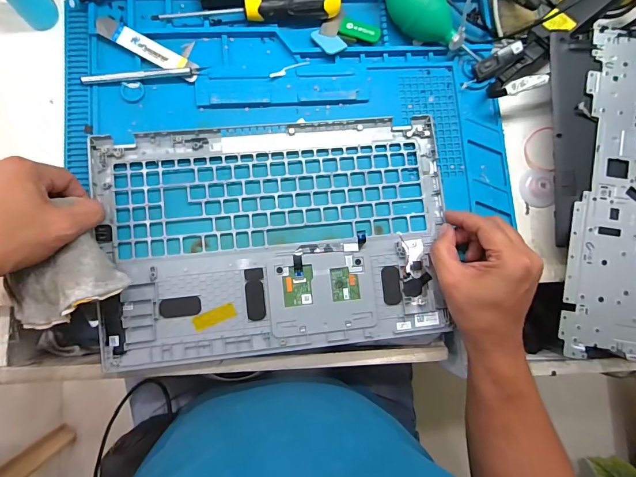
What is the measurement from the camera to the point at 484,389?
1.177 ft

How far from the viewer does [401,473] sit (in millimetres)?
290

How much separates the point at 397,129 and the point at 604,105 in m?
0.215

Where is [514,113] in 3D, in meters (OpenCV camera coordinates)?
(0.231, -0.147, 0.428)

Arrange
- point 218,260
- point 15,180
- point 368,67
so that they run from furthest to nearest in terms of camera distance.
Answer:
1. point 368,67
2. point 218,260
3. point 15,180

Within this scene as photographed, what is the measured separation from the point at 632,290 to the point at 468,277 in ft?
0.613

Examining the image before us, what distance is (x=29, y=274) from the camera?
1.007 ft

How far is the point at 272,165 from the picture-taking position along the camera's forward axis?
1.286 feet

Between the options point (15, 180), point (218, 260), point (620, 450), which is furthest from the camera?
point (620, 450)

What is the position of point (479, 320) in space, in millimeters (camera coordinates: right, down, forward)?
(150, 75, 337)

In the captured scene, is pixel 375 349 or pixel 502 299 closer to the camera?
pixel 502 299

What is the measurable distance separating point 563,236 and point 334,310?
253 mm

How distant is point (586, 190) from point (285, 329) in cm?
34.5

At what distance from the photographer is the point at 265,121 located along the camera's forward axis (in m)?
0.398

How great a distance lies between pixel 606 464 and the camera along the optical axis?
1.021m

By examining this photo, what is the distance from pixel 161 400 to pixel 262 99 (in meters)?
0.436

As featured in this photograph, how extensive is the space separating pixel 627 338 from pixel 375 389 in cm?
31.1

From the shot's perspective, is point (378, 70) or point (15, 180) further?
point (378, 70)

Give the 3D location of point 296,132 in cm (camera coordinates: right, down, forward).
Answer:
(-2.3, -11.4, 39.3)

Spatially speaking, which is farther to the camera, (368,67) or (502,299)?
(368,67)

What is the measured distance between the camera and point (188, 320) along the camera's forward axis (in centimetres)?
36.5

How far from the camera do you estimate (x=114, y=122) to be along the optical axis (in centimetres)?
38.5

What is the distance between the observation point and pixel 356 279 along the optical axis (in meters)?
0.385
